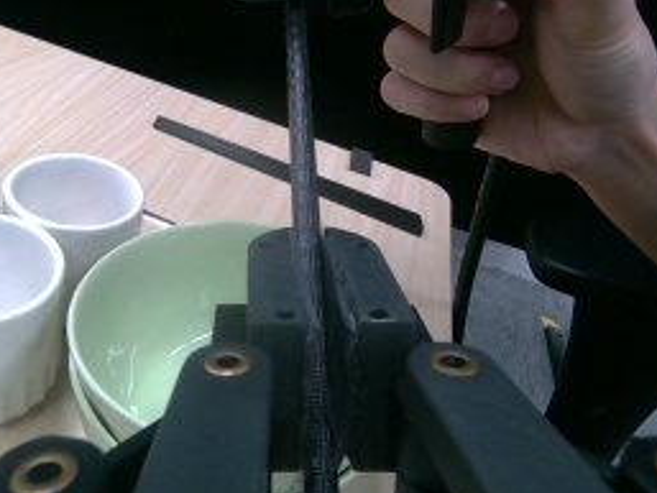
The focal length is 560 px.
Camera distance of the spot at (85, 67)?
It's roughly 50.1 centimetres from the lens.
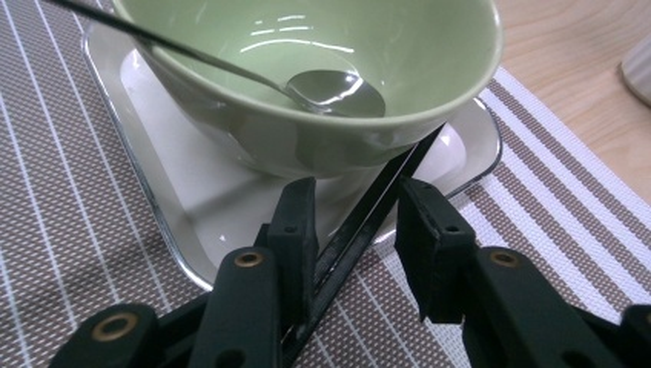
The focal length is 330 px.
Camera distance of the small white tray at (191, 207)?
It's roughly 12.8 centimetres from the lens.
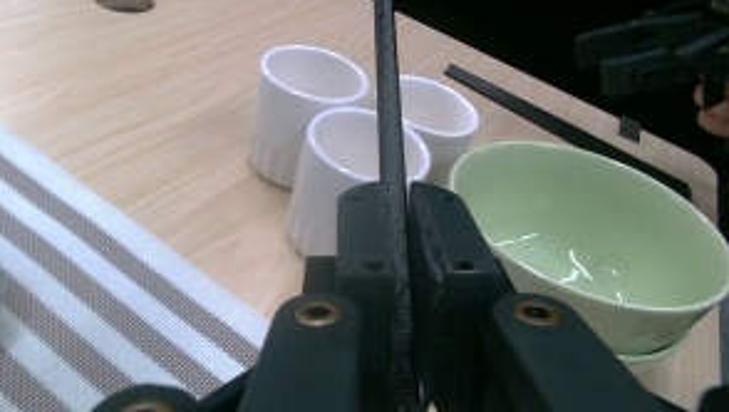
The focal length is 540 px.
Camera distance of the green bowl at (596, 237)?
It's roughly 29.4 centimetres from the lens.
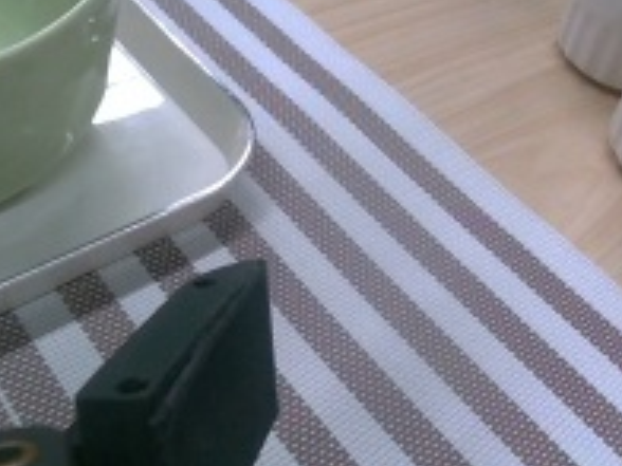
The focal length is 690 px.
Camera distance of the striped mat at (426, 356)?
It's roughly 19.2 centimetres from the lens.
